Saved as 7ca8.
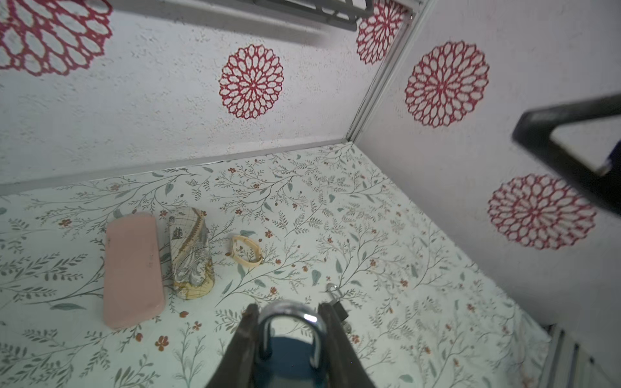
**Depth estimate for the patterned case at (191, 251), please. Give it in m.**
0.356m.

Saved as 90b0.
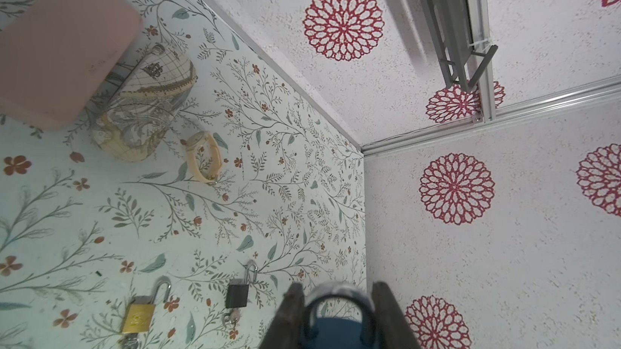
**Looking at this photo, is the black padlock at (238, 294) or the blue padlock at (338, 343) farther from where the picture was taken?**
The black padlock.

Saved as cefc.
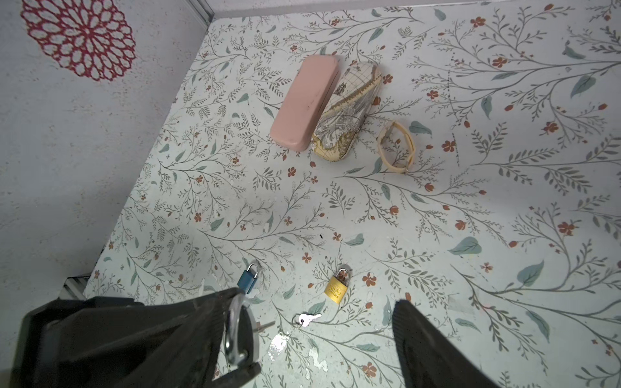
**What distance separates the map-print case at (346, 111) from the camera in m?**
0.326m.

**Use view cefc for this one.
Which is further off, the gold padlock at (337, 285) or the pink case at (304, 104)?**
The pink case.

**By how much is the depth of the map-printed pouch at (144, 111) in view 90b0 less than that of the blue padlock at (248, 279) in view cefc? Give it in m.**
0.050m.

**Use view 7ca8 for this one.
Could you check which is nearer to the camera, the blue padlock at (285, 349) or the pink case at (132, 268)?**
The blue padlock.

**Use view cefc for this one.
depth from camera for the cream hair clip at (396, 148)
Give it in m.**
0.322m.

